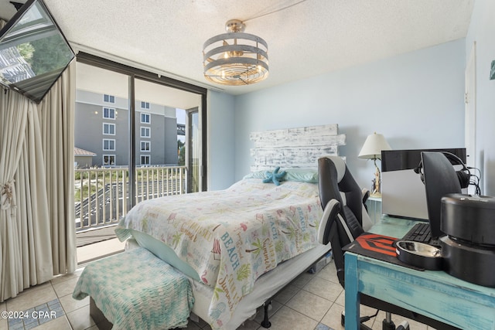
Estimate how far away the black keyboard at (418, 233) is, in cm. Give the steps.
Edges: (402, 237), (431, 237)
Real size: about 13.6 cm
Size in the image = 431 - 402 = 29 px
Focal length: about 230 px
Depth = focal length * real size / size in the image = 230 * 13.6 / 29 = 107.9 cm
